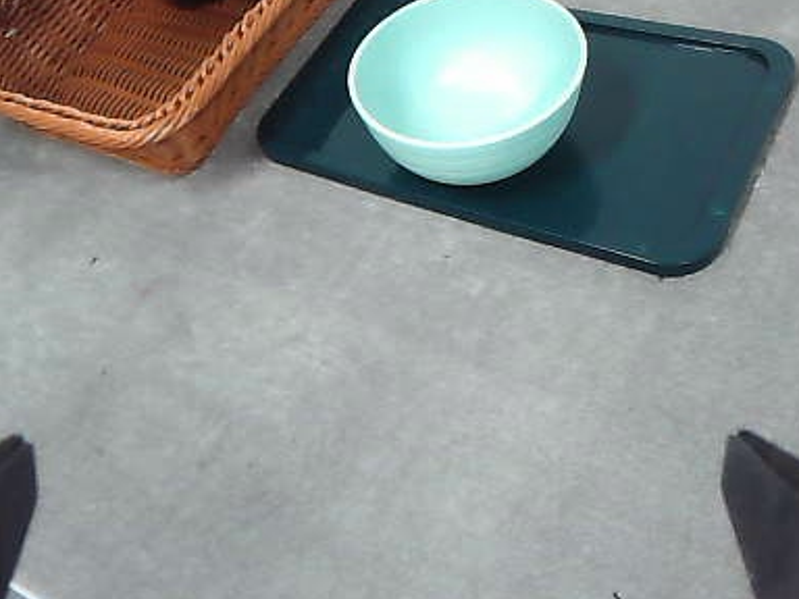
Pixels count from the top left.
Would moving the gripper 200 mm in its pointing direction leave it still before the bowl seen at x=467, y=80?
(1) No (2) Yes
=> 2
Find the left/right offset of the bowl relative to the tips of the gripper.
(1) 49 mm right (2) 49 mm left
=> 1
